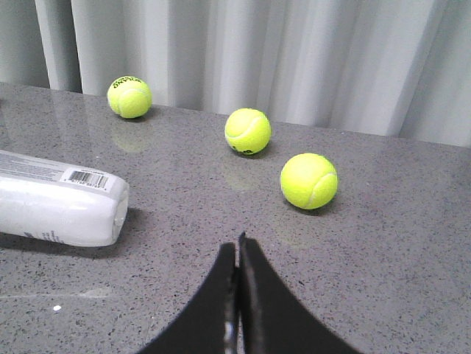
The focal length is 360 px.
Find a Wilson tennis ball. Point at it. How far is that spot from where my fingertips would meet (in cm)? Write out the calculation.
Where the fingertips would meet: pixel (242, 268), depth ≈ 11.7 cm
Wilson tennis ball: pixel (247, 130), depth ≈ 50.3 cm
Forward = object depth - fingertip depth = 50.3 - 11.7 = 38.6 cm
Right of the fingertips ≈ 1.7 cm
Down from the fingertips ≈ -8.4 cm
Total distance = √(forward² + right² + down²) = √(38.6² + 1.7² + (-8.4)²) = 39.5 cm
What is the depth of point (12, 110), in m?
0.588
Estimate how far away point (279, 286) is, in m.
0.085
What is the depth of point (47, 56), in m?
0.647
